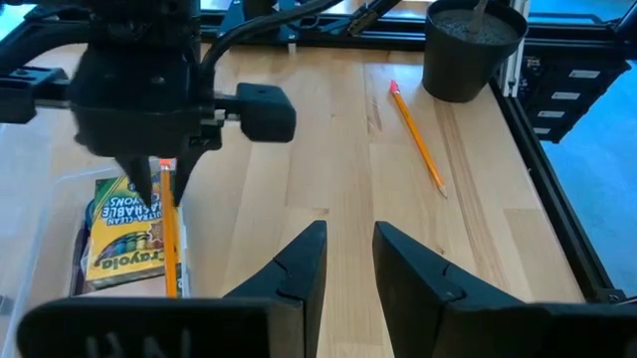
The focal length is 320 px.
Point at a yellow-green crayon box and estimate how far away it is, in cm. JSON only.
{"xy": [126, 240], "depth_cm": 26.8}
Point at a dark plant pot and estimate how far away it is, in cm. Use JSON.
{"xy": [463, 61], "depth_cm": 38.5}
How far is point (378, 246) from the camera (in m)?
0.094
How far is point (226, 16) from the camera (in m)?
0.515
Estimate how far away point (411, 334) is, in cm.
7.1
